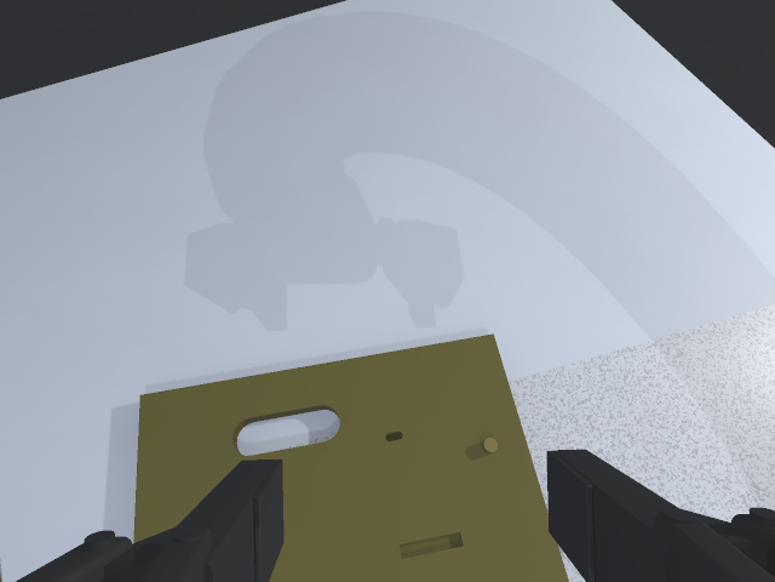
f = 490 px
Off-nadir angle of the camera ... 27°
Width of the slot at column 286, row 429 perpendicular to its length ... 21 mm
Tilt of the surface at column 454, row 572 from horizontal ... 0°
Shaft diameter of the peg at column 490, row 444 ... 8 mm
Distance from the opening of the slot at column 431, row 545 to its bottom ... 4 mm
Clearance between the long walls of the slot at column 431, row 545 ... 7 mm
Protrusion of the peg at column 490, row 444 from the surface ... 6 mm
